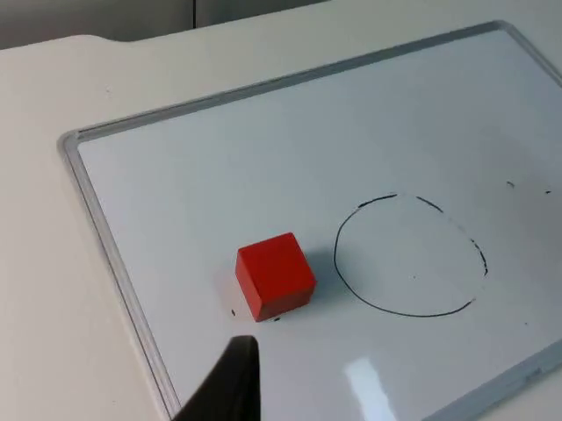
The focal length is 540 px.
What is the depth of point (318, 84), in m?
0.61
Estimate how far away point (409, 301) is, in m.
0.48
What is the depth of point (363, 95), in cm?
61.6
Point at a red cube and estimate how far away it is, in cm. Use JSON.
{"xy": [275, 275], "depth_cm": 42.2}
